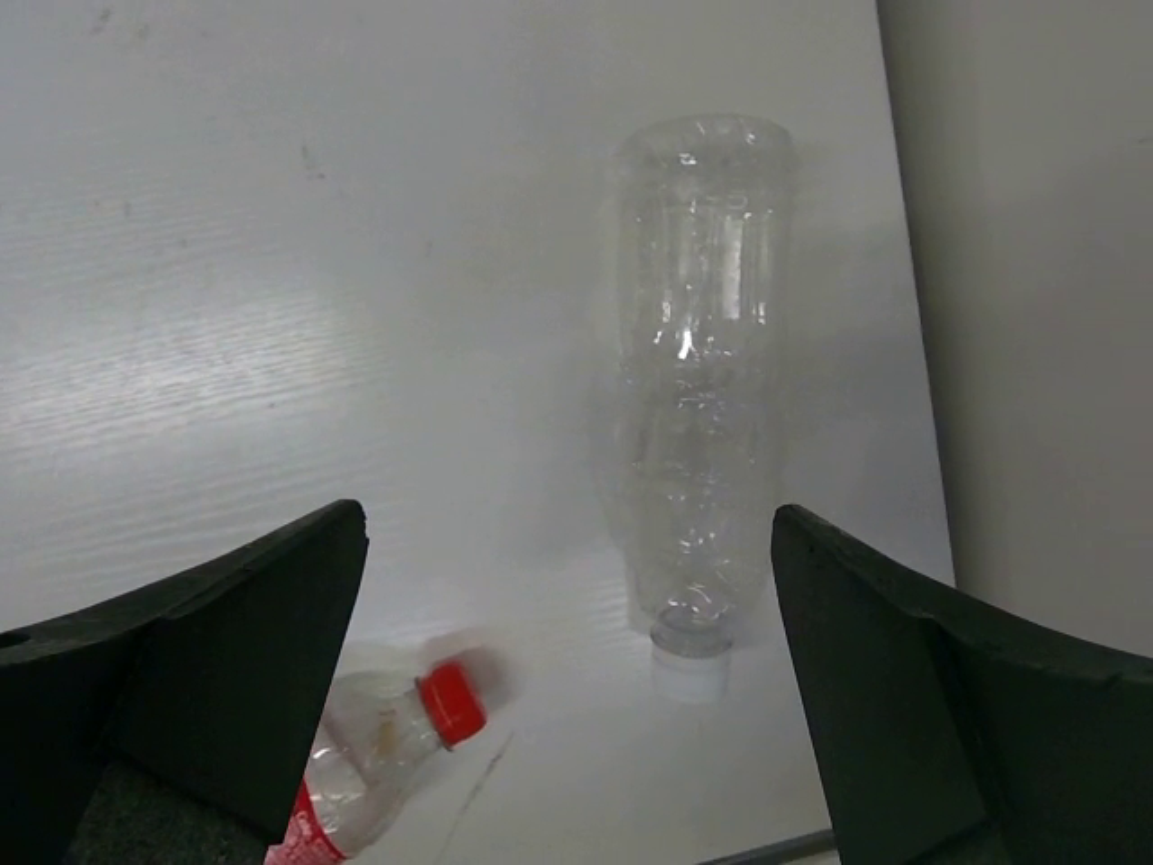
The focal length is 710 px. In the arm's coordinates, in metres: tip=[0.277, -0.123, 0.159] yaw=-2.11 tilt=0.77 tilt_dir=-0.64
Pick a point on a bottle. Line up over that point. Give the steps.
Bottle: at (703, 181)
Spot straight below the gripper: (549, 438)
Offset right in the picture ≈ 0.062 m
Offset up in the picture ≈ 0.102 m
Picture right, in the arm's axes = (cos(yaw), sin(yaw)) = (cos(-2.11), sin(-2.11)) = (-0.513, -0.858)
Picture up, in the arm's axes = (-sin(yaw), cos(yaw)) = (0.858, -0.513)
Move = offset right * picture right + offset up * picture up = 0.062 * (-0.513, -0.858) + 0.102 * (0.858, -0.513) = (0.056, -0.106) m
Target = tip + move = (0.277, -0.123) + (0.056, -0.106) = (0.333, -0.229) m
Distance to move = sqrt(0.056^2 + (-0.106)^2) = 0.120 m
Already lined up (within 0.02 m)? 0.120 >= 0.02, so no
